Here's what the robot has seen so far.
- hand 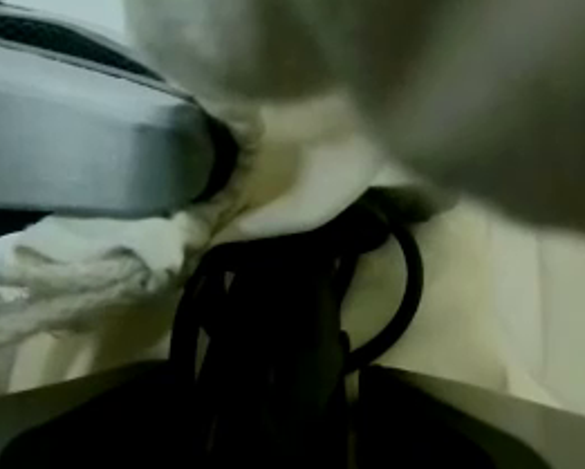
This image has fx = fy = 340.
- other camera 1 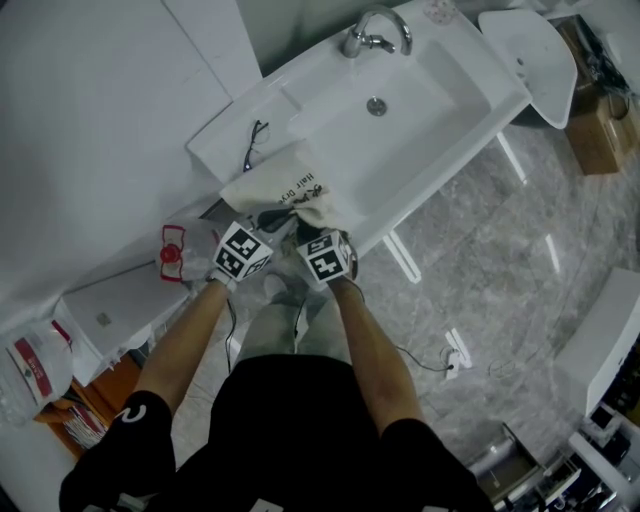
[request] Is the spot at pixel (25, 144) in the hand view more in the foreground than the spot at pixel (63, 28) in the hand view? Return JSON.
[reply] {"estimate": true}
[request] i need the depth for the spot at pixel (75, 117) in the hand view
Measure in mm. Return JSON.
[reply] {"estimate_mm": 51}
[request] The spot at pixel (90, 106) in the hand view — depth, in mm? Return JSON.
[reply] {"estimate_mm": 51}
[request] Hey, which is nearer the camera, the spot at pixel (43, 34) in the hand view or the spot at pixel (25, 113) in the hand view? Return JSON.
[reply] {"estimate": "spot at pixel (25, 113) in the hand view"}
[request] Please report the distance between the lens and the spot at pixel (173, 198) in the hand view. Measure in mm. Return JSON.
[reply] {"estimate_mm": 64}
